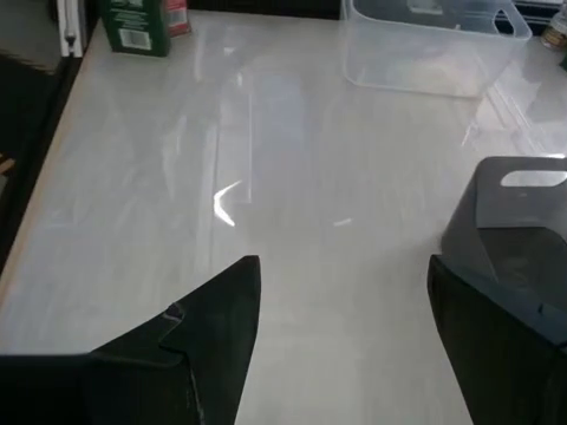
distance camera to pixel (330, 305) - 27.8 centimetres
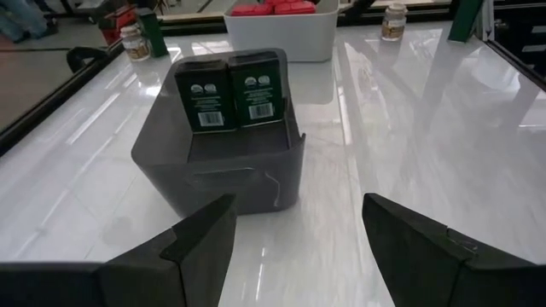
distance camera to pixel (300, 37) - 45.3 centimetres
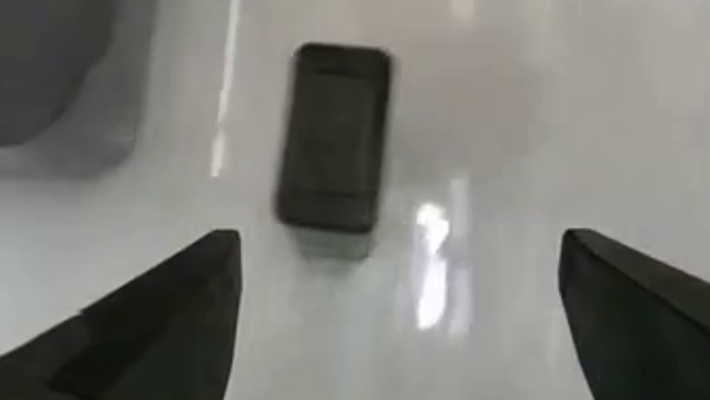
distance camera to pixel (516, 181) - 28.3 centimetres
